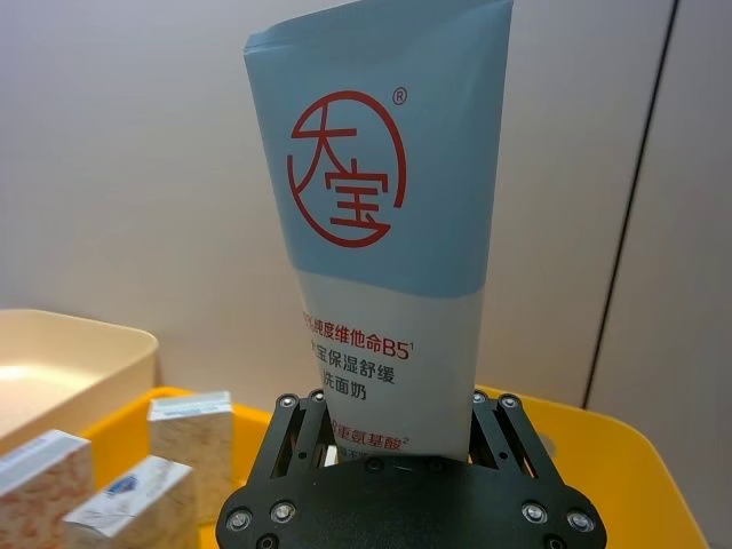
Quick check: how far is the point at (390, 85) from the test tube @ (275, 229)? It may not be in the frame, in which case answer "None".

None

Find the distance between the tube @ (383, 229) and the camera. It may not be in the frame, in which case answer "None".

Depth: 104 mm.

